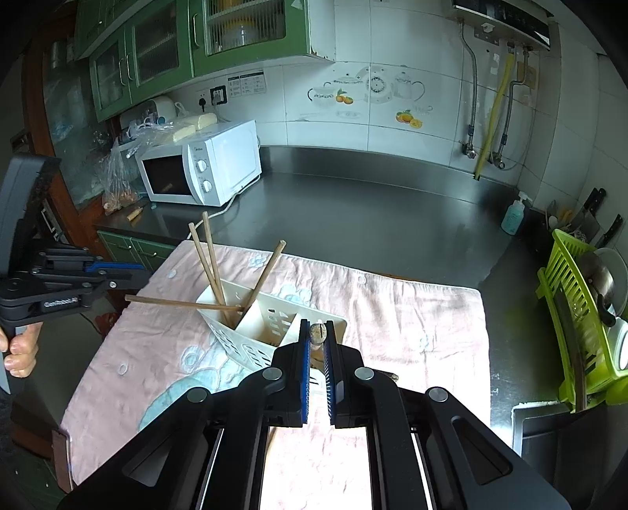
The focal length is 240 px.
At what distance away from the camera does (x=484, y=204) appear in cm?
78.8

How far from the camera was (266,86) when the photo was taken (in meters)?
0.753

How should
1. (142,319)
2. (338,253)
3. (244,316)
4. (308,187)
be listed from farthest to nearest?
1. (308,187)
2. (338,253)
3. (142,319)
4. (244,316)

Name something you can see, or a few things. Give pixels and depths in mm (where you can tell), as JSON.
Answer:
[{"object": "white slotted utensil caddy", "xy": [271, 318], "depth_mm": 334}, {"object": "soap bottle", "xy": [514, 214], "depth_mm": 616}, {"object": "pink towel", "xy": [412, 314], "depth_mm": 438}, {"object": "white microwave", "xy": [204, 165], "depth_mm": 662}, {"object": "green dish rack", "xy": [576, 313]}]

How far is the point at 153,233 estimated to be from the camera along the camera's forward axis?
2.397 ft

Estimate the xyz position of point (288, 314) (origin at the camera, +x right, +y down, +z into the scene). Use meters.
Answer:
(-0.033, 0.062, 0.314)

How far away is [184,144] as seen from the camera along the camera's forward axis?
2.062 feet

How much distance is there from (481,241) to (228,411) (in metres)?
0.804

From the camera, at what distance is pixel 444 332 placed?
15.81 inches

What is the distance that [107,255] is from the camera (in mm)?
976

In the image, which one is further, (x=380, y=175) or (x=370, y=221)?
(x=380, y=175)

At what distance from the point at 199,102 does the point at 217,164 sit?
1.683 feet

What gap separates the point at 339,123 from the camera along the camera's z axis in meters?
0.804

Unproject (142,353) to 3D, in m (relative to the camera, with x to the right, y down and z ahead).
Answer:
(-0.343, 0.174, 0.376)

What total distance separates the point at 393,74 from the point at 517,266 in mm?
753

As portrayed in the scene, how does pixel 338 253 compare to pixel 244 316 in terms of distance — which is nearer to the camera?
pixel 244 316

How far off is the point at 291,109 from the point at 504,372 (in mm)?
1062

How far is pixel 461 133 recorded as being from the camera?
666 mm
